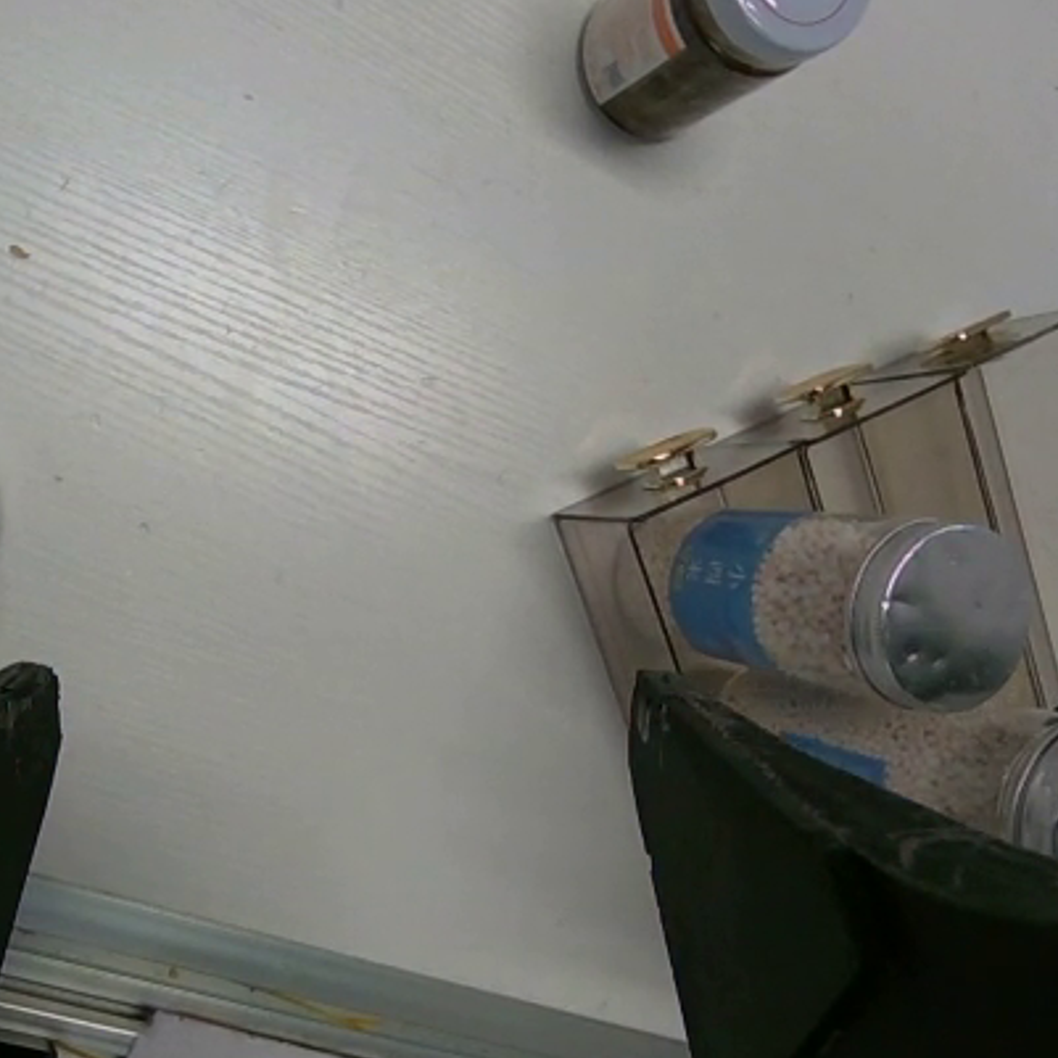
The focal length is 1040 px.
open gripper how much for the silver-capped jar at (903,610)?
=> Around 54 millimetres across.
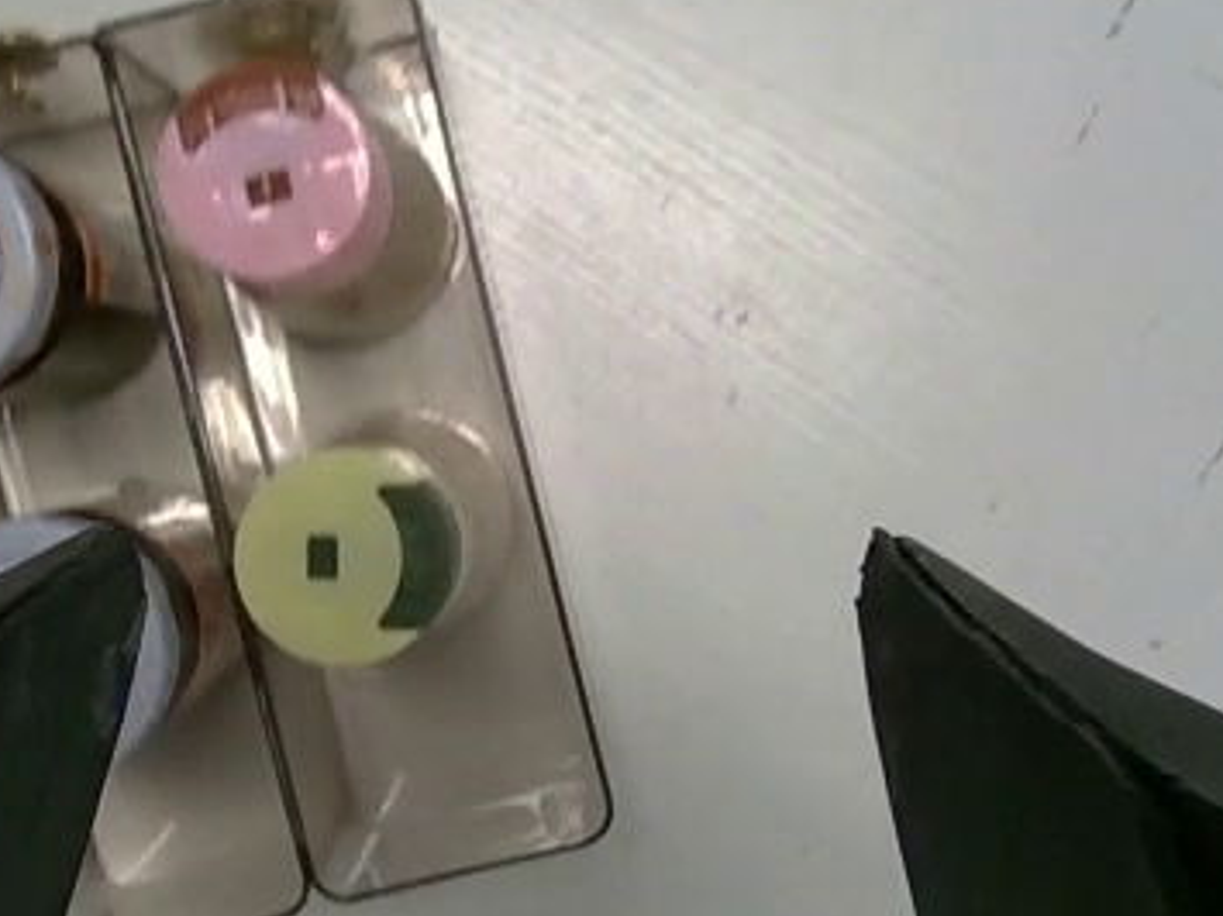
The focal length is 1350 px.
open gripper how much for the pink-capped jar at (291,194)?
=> Around 45 millimetres across.
